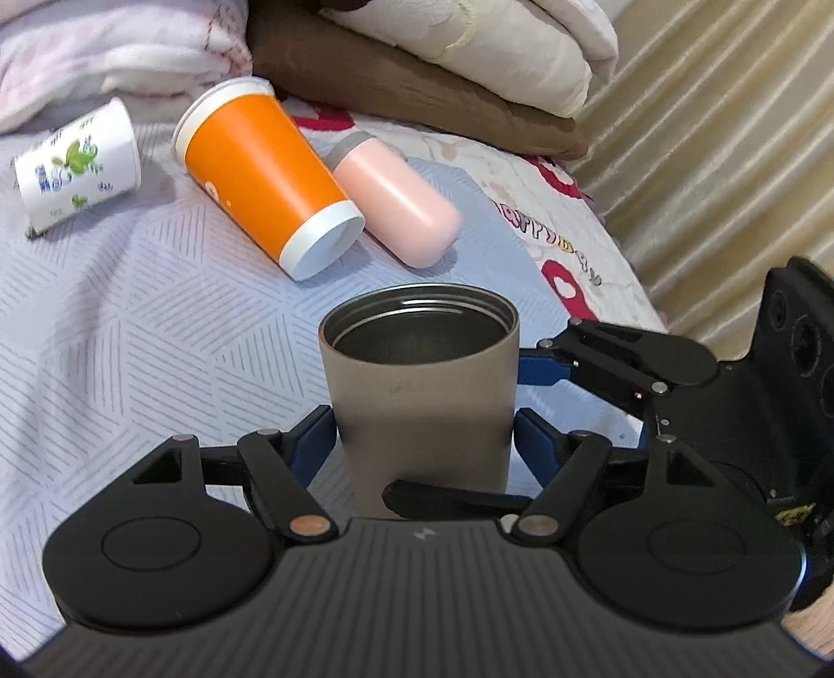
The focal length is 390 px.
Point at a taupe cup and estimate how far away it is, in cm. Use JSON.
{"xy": [422, 386], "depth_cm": 10.9}
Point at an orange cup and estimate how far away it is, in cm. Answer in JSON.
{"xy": [261, 172], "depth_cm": 20.4}
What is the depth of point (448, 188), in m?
0.414
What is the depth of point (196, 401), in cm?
16.8
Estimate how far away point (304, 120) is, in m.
0.378
